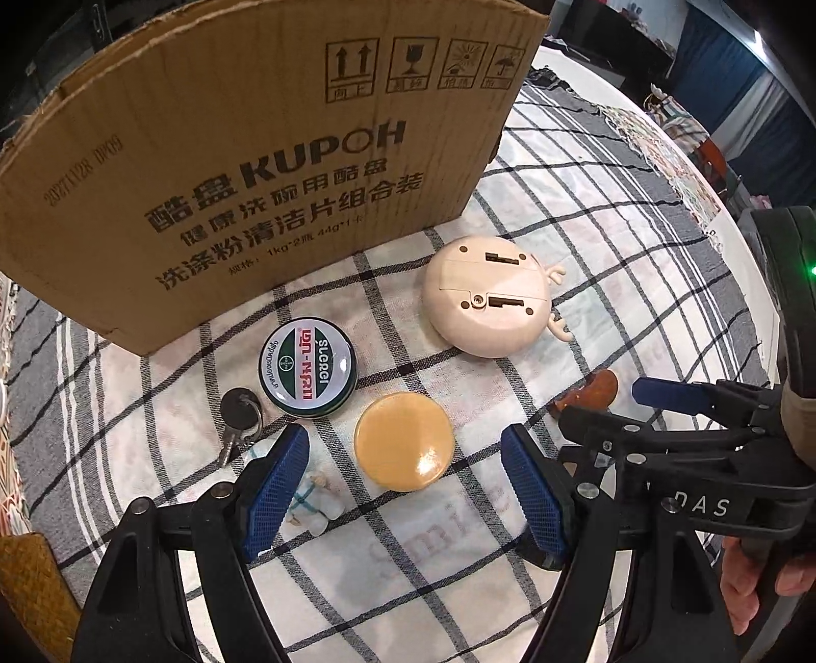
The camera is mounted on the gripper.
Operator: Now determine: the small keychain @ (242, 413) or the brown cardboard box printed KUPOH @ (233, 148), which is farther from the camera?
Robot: small keychain
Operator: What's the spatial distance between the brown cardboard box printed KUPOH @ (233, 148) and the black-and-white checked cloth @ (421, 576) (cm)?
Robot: 20.2
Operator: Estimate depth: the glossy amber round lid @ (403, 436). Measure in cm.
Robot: 11.7
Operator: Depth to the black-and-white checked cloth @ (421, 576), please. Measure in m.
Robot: 0.132
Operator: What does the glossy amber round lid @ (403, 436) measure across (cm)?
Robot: 3.9
